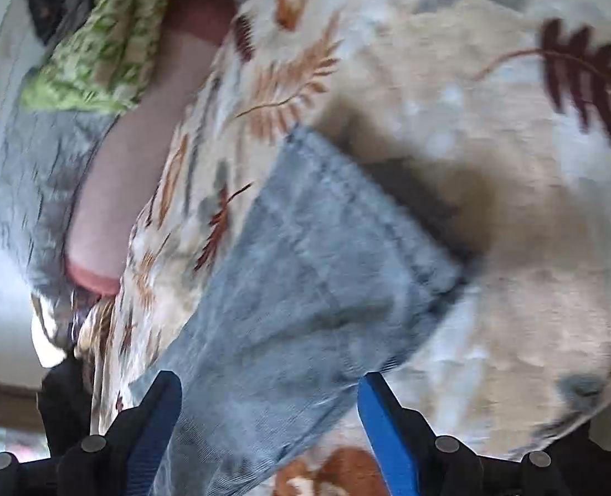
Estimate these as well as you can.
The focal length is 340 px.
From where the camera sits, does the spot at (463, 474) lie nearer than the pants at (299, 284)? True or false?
True
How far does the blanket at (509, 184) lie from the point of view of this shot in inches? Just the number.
5.1
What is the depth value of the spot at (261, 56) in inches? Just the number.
14.9
